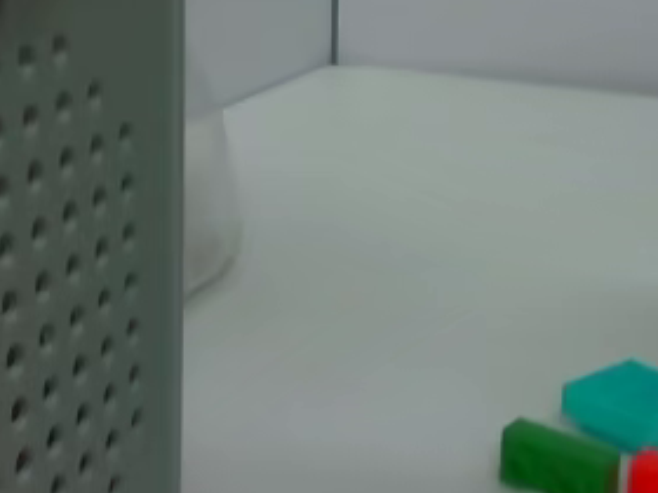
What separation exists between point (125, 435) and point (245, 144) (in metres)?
0.44

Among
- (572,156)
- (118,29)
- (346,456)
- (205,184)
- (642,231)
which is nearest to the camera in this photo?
(118,29)

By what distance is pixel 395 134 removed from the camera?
28.90 inches

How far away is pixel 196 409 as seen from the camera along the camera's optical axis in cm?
43.1

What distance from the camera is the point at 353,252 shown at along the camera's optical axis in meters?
0.57

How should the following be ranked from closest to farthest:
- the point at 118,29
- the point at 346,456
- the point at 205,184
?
the point at 118,29 → the point at 346,456 → the point at 205,184

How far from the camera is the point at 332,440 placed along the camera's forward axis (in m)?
0.41

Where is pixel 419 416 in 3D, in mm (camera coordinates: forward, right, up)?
(430, 27, -51)

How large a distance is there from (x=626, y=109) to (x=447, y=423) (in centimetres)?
41.0

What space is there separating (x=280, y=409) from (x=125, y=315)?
0.511 ft

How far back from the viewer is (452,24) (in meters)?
0.87

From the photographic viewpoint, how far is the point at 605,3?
0.83 m

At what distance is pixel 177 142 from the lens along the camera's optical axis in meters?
0.29

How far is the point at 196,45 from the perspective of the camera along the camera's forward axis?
75.3 cm

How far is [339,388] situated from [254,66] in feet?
1.31

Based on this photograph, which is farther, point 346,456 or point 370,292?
point 370,292

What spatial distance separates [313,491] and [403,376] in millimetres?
80

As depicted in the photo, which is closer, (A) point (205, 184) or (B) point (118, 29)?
(B) point (118, 29)

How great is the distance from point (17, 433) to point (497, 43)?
0.65 meters

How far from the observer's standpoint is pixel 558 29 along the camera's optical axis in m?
0.84

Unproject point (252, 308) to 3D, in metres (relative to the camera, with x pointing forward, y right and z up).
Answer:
(0.510, -0.027, -0.022)

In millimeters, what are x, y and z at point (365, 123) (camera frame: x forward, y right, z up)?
(759, 19, 66)

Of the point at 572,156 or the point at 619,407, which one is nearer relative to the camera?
the point at 619,407
